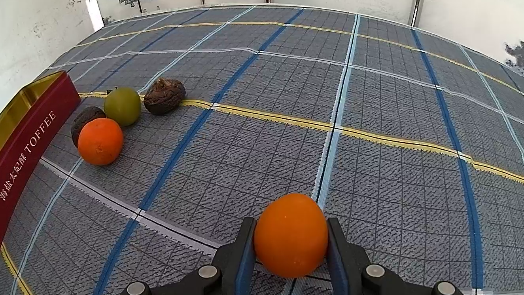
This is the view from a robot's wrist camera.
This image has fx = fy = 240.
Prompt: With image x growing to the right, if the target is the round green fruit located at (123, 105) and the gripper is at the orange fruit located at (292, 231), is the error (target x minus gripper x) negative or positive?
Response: Negative

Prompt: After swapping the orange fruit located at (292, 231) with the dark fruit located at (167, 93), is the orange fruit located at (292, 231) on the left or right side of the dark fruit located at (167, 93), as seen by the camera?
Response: Left

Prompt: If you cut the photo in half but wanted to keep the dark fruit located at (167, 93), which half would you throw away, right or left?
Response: Right

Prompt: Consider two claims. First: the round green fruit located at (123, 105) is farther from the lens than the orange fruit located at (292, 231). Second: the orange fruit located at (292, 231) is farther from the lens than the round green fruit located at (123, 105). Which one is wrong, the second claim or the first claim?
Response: The second claim

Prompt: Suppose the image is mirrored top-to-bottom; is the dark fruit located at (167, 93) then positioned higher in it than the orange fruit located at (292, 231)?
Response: No

